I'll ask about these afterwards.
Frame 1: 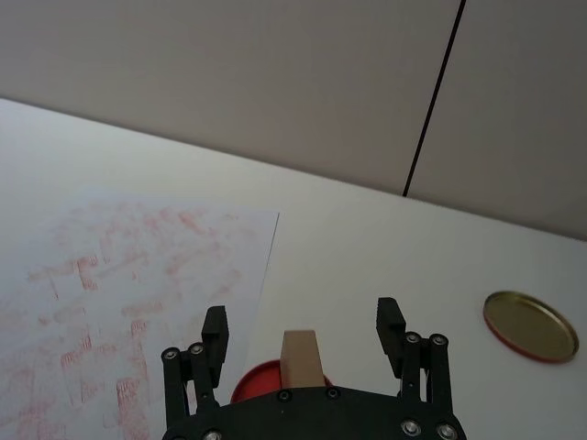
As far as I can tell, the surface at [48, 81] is 52.3 cm from the camera.
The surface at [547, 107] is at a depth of 33.6 cm.
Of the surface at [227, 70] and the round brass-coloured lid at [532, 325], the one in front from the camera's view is the round brass-coloured lid at [532, 325].
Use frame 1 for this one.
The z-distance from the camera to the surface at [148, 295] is 28.0 cm.
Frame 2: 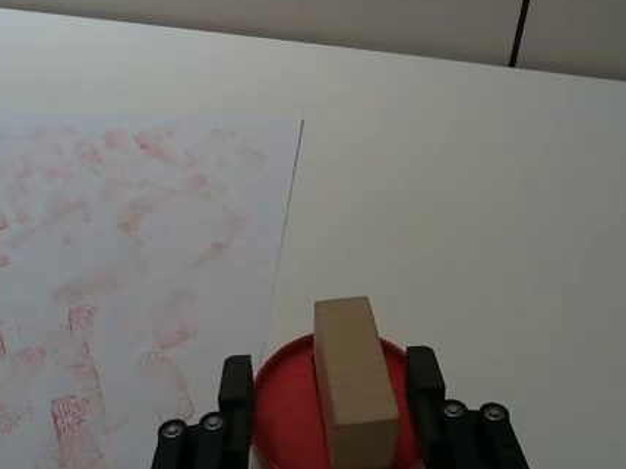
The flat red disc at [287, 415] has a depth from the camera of 20.1 cm.
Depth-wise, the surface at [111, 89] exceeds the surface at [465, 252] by 11.1 cm.
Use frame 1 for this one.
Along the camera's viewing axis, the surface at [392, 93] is 37.7 cm out.
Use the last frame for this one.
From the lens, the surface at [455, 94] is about 37.5 cm away.
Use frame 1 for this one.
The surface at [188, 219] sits 36.0 cm from the camera.
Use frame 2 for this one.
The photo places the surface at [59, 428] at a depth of 20.8 cm.
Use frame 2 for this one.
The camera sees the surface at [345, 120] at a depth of 35.4 cm.
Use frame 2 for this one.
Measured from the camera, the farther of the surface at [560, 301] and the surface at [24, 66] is the surface at [24, 66].
